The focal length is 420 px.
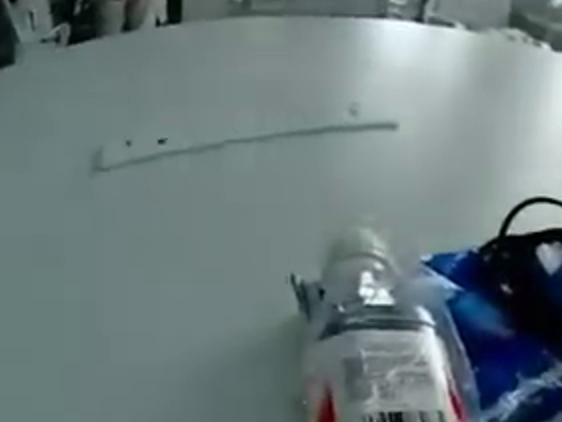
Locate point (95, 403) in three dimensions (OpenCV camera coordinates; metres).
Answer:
(-0.096, 0.084, 0.178)

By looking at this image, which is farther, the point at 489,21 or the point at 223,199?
the point at 489,21

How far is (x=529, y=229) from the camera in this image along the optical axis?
0.294m

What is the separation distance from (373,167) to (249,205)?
0.114 metres

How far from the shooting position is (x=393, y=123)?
42.8 cm

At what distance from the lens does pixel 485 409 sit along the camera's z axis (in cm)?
15.1

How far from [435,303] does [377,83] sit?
430 mm

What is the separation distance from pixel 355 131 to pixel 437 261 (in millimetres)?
206

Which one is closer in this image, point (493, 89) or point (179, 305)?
point (179, 305)

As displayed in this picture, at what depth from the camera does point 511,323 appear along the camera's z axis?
0.183 meters

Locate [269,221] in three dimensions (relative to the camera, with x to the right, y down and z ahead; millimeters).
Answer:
(-8, 6, 287)

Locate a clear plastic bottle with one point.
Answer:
[389,419]

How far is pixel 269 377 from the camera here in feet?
0.625

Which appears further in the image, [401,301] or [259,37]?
[259,37]

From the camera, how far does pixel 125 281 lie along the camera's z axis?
0.242 meters

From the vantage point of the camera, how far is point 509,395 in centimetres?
15.6

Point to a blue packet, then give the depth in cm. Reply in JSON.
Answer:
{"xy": [551, 369], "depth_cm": 16.6}

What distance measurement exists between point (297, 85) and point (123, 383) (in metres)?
0.403

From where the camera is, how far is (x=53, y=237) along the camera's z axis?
278 mm
